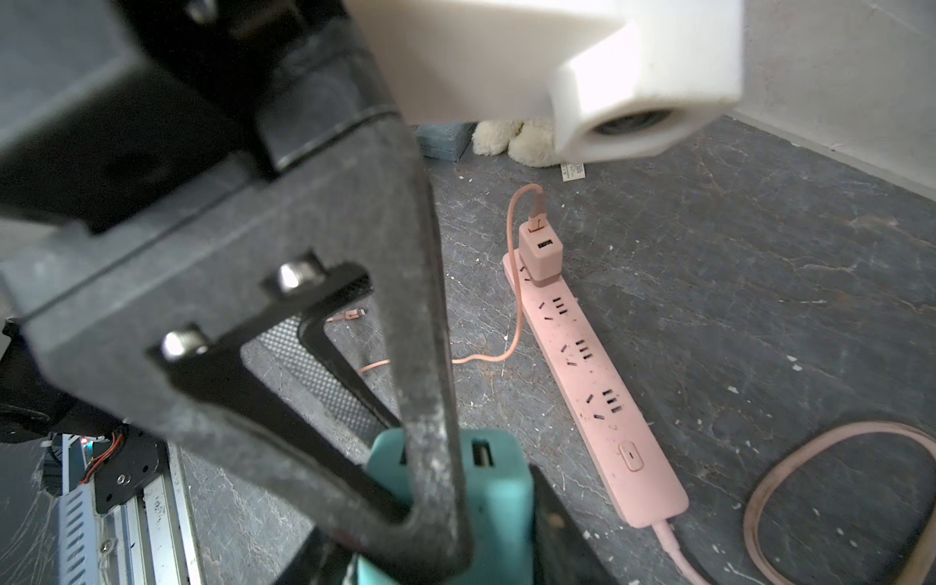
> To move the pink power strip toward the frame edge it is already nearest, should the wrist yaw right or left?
left
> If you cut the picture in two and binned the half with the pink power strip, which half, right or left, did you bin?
right
